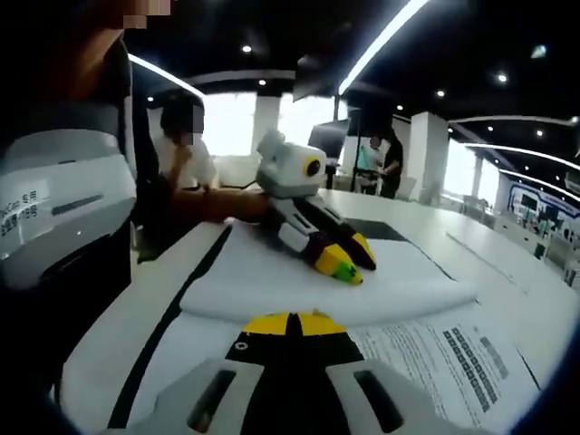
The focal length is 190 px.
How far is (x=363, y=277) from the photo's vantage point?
19.5 cm

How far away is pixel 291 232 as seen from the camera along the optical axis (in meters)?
0.208

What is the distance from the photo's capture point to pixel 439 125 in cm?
301.2

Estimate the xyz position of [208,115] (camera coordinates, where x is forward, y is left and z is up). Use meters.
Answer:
(3.939, 2.126, 2.711)

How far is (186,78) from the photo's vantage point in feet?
9.377

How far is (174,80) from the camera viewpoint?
257.3 centimetres

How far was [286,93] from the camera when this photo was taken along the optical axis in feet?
12.756

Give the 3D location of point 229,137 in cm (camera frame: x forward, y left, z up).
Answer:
(419.1, 156.0, 210.6)

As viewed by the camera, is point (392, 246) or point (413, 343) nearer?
point (413, 343)

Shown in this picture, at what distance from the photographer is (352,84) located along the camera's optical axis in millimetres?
3098

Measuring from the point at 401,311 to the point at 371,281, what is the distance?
0.173ft

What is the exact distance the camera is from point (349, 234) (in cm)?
22.8

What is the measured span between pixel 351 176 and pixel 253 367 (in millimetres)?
2180

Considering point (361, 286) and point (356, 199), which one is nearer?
point (361, 286)

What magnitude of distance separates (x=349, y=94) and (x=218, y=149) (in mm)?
3421

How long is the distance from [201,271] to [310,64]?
1261 mm
